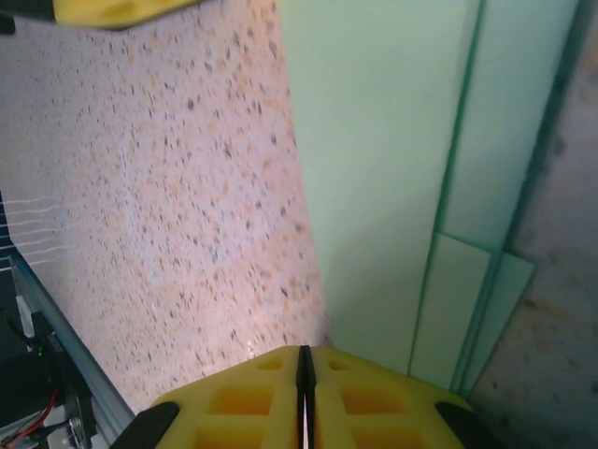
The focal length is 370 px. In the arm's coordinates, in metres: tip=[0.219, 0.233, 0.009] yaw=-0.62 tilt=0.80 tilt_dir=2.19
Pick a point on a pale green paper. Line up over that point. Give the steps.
Pale green paper: pixel (458, 267)
Going straight down, the gripper lands at: (317, 357)
Gap right in the picture ≈ 0.036 m
Gap up in the picture ≈ 0.033 m
Picture right, in the arm's axes = (cos(yaw), sin(yaw)) = (cos(-0.62), sin(-0.62)) = (0.814, -0.581)
Picture up, in the arm's axes = (-sin(yaw), cos(yaw)) = (0.581, 0.814)
Move = gap right · picture right + gap up · picture up = 0.036 · (0.814, -0.581) + 0.033 · (0.581, 0.814) = (0.048, 0.006) m
New position = tip + move = (0.219, 0.233) + (0.048, 0.006) = (0.267, 0.239) m
Length of the move = √(0.048² + 0.006²) = 0.048 m
Lined up before the move (within 0.02 m)? 0.048 ≥ 0.02, so no
